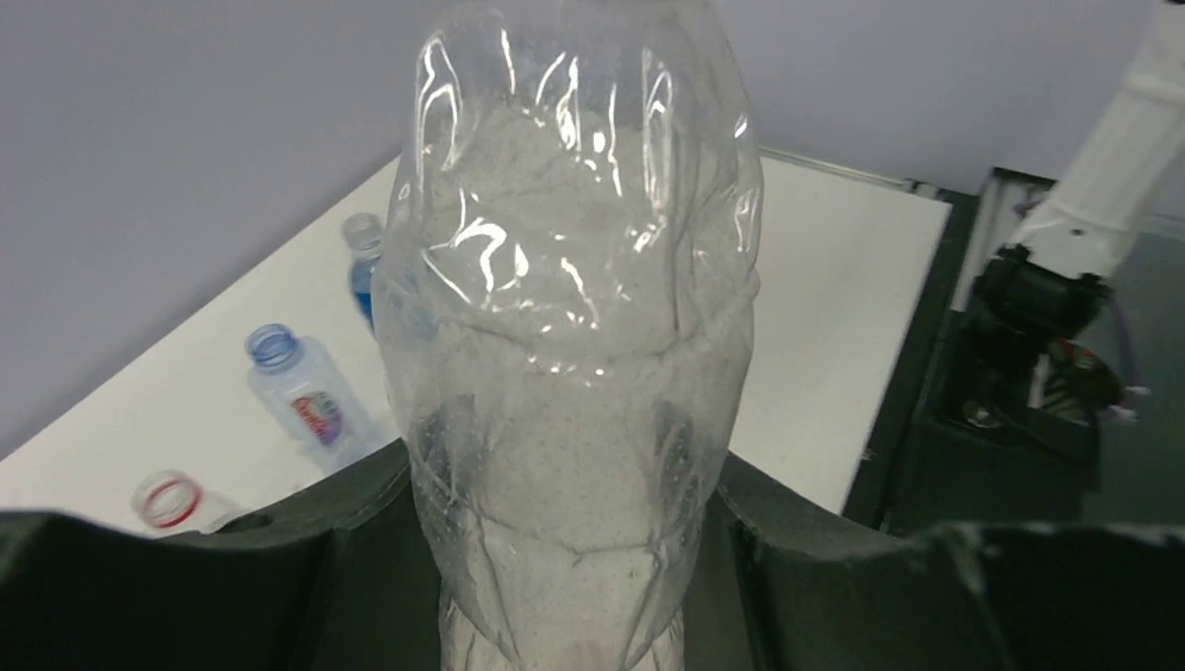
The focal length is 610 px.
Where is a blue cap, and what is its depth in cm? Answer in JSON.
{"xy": [273, 345], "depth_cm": 41.1}
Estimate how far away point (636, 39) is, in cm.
8.5
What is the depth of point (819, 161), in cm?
81.2
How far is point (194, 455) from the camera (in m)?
0.56
